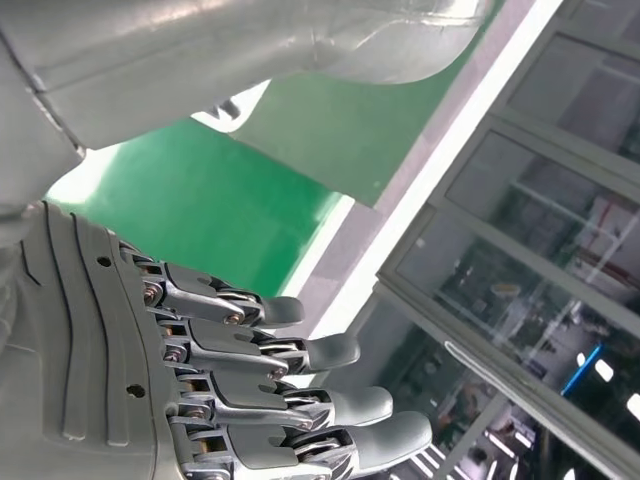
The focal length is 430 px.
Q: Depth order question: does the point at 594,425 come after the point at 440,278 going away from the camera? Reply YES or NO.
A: NO
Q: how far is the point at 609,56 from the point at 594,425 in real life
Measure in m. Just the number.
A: 2.04
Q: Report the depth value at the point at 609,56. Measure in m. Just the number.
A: 2.38
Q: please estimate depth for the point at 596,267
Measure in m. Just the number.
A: 2.29
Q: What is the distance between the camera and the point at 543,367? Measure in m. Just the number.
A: 2.36
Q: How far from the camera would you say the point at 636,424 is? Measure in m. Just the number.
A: 2.13
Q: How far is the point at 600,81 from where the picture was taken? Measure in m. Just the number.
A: 2.39
